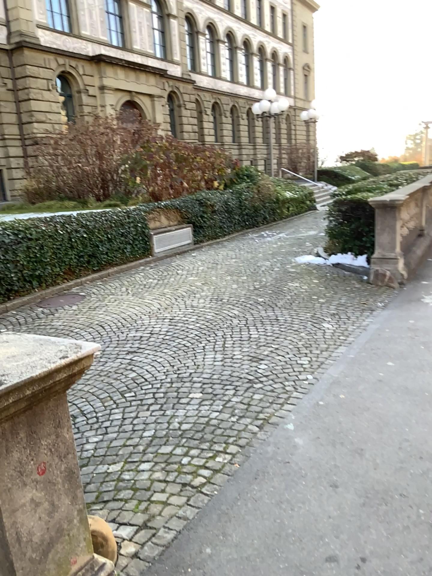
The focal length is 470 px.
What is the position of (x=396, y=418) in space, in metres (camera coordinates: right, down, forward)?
(1.24, 0.93, 3.24)

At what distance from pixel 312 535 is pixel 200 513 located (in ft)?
1.84

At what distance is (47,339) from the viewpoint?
5.58ft

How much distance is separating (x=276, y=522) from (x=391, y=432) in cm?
116

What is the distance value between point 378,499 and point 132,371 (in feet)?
9.05

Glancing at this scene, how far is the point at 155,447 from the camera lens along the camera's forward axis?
3.11 metres

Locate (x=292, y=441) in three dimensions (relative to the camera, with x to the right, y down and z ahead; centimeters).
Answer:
(49, 102, 303)

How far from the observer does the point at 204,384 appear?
4113 mm

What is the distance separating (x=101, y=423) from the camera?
359 cm

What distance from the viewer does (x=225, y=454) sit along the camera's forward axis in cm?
293

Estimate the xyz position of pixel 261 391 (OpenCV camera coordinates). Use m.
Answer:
(0.37, 0.89, 3.85)

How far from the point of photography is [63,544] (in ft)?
5.66

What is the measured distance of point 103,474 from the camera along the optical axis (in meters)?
2.82

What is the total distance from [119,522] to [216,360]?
95.0 inches

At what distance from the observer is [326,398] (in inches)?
142

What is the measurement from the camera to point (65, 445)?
169 centimetres

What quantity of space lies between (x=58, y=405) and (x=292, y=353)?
3242 mm
